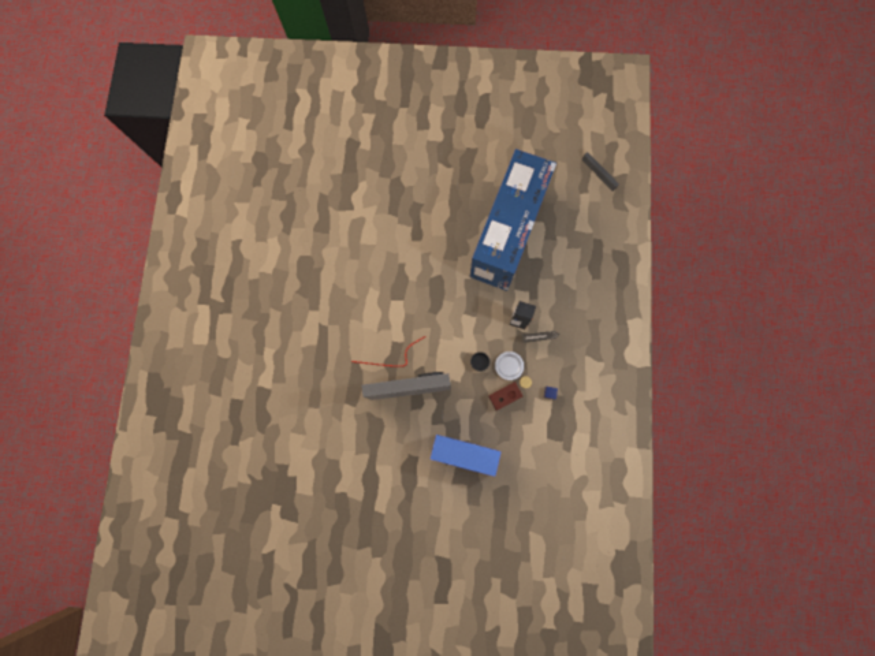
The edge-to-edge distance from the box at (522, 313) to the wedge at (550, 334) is 10 millimetres.
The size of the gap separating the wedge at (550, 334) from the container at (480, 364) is 84 millimetres.
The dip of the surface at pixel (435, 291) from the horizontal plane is 0 deg.
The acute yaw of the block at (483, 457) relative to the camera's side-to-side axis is 14 deg.
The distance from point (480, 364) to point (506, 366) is 57 millimetres.
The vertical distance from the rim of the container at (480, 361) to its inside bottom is 19 millimetres.
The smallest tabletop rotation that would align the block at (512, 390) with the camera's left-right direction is 27 deg.
